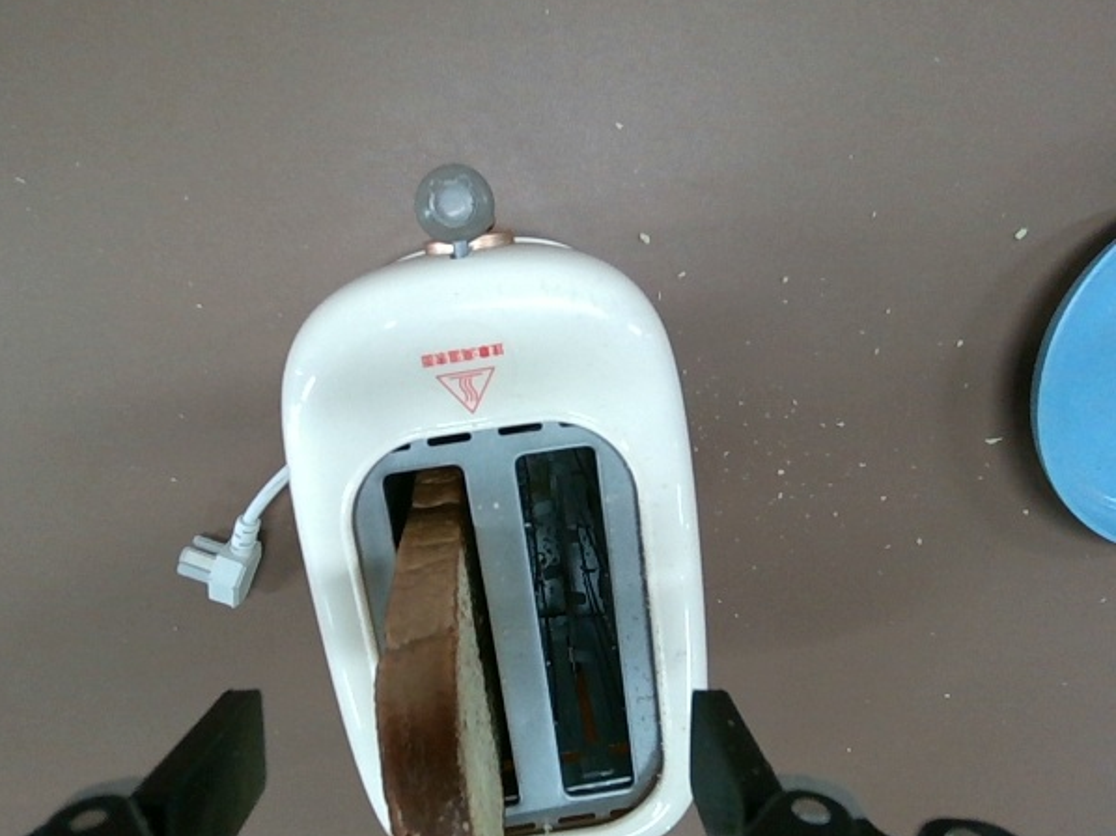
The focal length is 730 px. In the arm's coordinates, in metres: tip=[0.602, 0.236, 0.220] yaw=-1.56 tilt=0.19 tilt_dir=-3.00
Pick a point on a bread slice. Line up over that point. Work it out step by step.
Bread slice: at (437, 741)
Spot straight below the gripper: (486, 563)
Gap right in the image ≈ -0.010 m
Gap up in the image ≈ -0.011 m
Image right, in the arm's axes = (cos(yaw), sin(yaw)) = (cos(-1.56), sin(-1.56)) = (0.011, -1.000)
Image up, in the arm's axes = (-sin(yaw), cos(yaw)) = (1.000, 0.011)
Move = gap right × image right + gap up × image up = -0.010 × (0.011, -1.000) + (-0.011) × (1.000, 0.011) = (-0.011, 0.010) m
Goal = tip + move = (0.602, 0.236) + (-0.011, 0.010) = (0.591, 0.246) m
Distance to move = √((-0.011)² + 0.010²) = 0.015 m
Lined up to begin with (within 0.02 m)? 0.015 < 0.02, so yes
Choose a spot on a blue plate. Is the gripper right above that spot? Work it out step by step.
Blue plate: at (1075, 362)
Spot straight below the gripper: (486, 563)
Gap right in the image ≈ 0.309 m
Gap up in the image ≈ 0.030 m
Image right, in the arm's axes = (cos(yaw), sin(yaw)) = (cos(-1.56), sin(-1.56)) = (0.011, -1.000)
Image up, in the arm's axes = (-sin(yaw), cos(yaw)) = (1.000, 0.011)
Move = gap right × image right + gap up × image up = 0.309 × (0.011, -1.000) + 0.030 × (1.000, 0.011) = (0.033, -0.309) m
Goal = tip + move = (0.602, 0.236) + (0.033, -0.309) = (0.635, -0.073) m
Distance to move = √(0.033² + (-0.309)²) = 0.311 m
Lined up (within 0.02 m)? 0.311 ≥ 0.02, so no
